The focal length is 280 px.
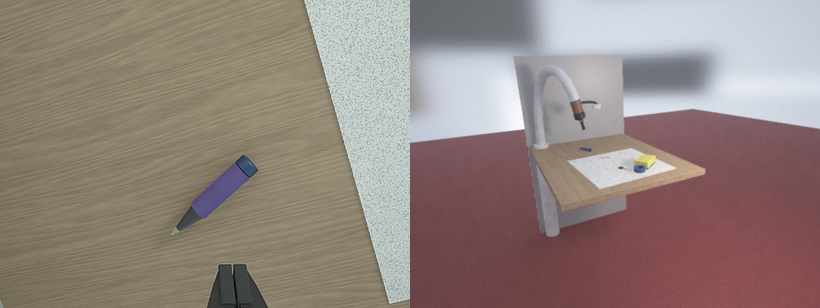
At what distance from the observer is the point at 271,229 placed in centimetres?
25.1

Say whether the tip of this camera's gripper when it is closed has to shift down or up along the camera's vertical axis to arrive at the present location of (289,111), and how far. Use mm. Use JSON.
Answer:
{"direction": "up", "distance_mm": 91}

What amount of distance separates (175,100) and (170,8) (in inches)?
2.91

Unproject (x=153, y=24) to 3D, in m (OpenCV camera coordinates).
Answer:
(-0.042, -0.108, 0.230)

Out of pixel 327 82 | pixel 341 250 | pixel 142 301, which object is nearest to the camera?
pixel 327 82

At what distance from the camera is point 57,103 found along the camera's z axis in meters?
0.249

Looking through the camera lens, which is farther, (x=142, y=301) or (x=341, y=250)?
(x=142, y=301)

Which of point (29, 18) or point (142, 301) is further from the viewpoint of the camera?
point (142, 301)

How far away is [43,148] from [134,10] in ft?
0.492

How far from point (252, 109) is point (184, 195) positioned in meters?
0.098

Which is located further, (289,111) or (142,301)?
(142,301)

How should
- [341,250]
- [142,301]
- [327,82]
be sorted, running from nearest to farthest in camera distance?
1. [327,82]
2. [341,250]
3. [142,301]

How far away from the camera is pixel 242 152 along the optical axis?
24.2 cm

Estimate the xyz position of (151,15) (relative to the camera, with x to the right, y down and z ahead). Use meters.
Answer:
(-0.044, -0.115, 0.229)

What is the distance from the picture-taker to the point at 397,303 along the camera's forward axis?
253 millimetres

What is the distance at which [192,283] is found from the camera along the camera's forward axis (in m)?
0.268

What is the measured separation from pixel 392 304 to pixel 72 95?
347 millimetres

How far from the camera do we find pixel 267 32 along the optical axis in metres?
0.223

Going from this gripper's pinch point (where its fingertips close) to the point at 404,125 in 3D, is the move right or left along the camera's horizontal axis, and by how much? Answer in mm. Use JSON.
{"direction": "right", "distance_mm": 151}

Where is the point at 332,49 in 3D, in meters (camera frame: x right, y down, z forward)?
(0.102, -0.083, 0.220)

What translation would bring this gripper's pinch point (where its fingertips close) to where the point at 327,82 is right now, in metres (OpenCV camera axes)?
(0.088, -0.113, 0.102)

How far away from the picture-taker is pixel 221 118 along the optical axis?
238 mm

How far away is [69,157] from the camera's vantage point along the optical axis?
0.257 metres

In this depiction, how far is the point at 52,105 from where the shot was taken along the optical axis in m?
0.250

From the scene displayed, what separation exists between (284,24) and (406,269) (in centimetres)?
23.8

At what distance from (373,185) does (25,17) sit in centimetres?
33.2

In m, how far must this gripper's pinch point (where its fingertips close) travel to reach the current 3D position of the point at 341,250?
0.171
